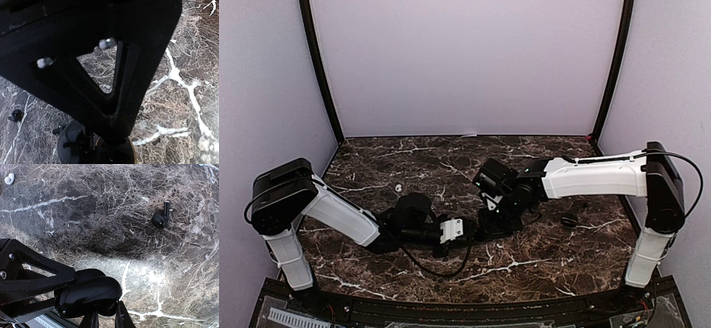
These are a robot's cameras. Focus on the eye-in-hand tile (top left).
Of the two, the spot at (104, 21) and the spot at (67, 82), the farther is the spot at (67, 82).
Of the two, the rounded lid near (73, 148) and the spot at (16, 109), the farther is the spot at (16, 109).
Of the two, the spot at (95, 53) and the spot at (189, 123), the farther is the spot at (95, 53).
